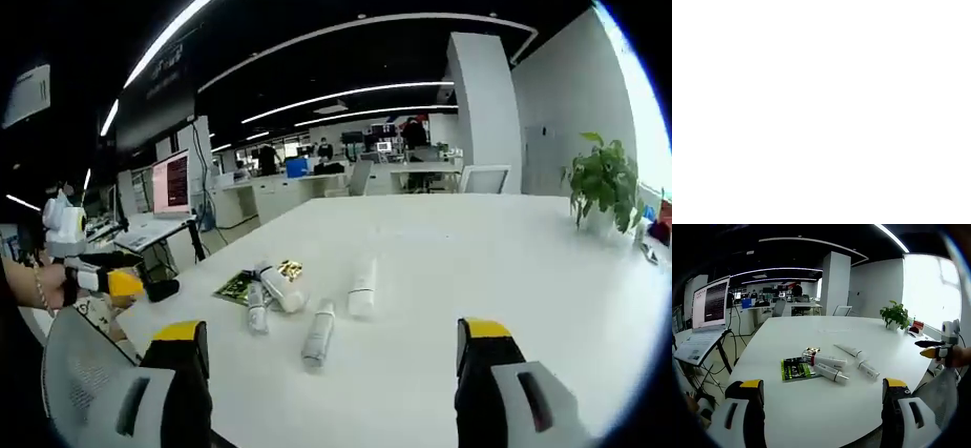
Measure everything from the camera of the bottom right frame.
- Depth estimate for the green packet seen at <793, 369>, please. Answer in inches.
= 13
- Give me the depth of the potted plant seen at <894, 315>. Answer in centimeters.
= 84
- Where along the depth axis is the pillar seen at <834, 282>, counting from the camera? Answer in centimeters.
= 271
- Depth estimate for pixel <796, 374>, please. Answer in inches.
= 12
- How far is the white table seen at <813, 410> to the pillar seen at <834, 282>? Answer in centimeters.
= 312
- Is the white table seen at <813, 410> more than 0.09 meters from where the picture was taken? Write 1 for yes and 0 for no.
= 1
